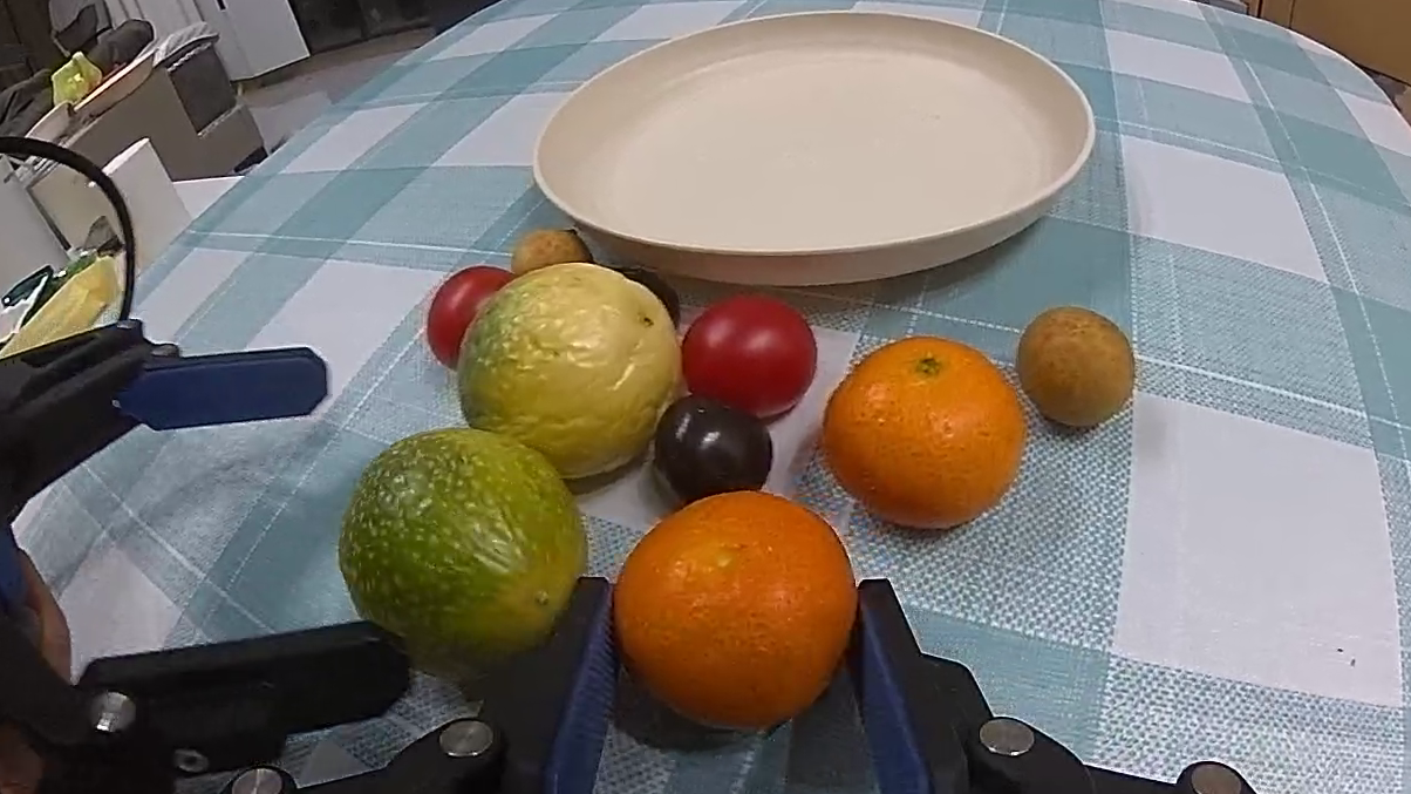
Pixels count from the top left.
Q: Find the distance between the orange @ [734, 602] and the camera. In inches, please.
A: The camera is 4.0 inches from the orange @ [734, 602].
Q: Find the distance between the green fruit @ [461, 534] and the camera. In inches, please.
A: The camera is 4.3 inches from the green fruit @ [461, 534].
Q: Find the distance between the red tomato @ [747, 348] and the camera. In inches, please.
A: The camera is 6.2 inches from the red tomato @ [747, 348].
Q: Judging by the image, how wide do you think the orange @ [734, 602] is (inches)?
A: 1.4 inches wide.
